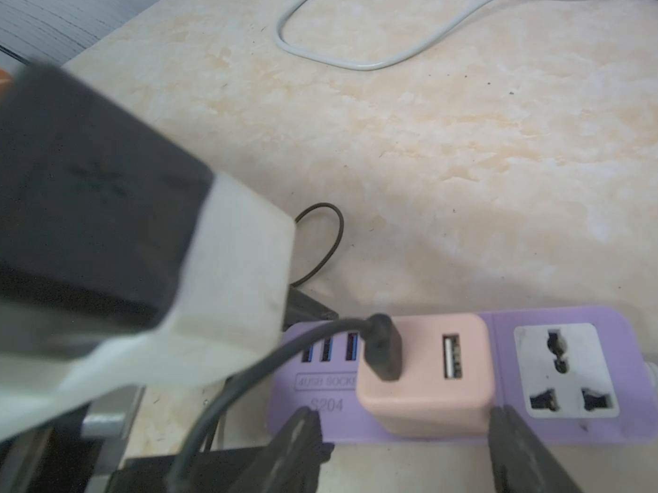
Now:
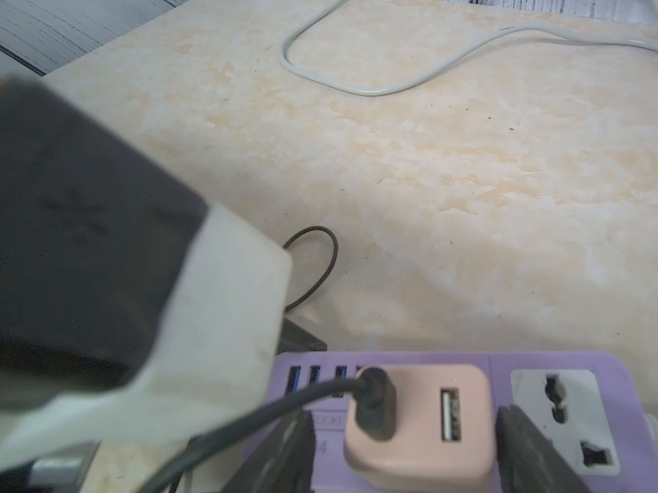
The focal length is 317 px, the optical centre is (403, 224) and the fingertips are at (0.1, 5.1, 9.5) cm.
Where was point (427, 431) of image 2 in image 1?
[431, 371]
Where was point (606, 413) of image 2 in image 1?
[607, 362]
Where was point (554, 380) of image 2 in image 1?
[556, 334]
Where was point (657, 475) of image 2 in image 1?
[656, 415]
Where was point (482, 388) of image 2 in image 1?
[482, 334]
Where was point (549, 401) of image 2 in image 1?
[551, 354]
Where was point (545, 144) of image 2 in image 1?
[546, 105]
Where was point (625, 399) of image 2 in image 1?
[625, 348]
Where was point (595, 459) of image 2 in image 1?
[596, 404]
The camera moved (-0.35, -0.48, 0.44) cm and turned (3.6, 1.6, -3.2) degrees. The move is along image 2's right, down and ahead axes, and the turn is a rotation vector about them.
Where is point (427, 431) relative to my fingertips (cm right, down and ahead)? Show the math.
In image 1: (431, 371)
Lens distortion: small
Without the rotation = (431, 371) rotated by (-3.6, -1.6, 3.2) degrees = (414, 397)
Disparity in y = 397 - 431 = -34 px
Pixels from centre = 397 - 224 = 173 px
Depth = (focal length * move down - pixels from centre * move ahead) / disparity = (317 * (-0.48) - 173 * 0.44) / (-34) = (-152.16 - 76.12) / (-34) = -228.28 / (-34) = 6.7 cm
Right of the camera ~ 0.5 cm
Down from the camera ~ 4.1 cm
Offset = (right, down, depth) - fingertips = (0.5, 4.1, 6.7) - (0.1, 5.1, 9.5) = (0.4, -1.0, -2.8) cm
Would closing now pinch that exact spot? no
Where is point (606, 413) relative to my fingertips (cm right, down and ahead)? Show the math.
In image 1: (607, 362)
Lens distortion: small, but non-square pixels can throw off triangulation
Estimated depth ~ 10.6 cm
Right of the camera ~ 6.8 cm
Down from the camera ~ 5.9 cm
Offset = (right, down, depth) - fingertips = (6.8, 5.9, 10.6) - (0.1, 5.1, 9.5) = (6.7, 0.8, 1.1) cm
Would closing now pinch that exact spot? no
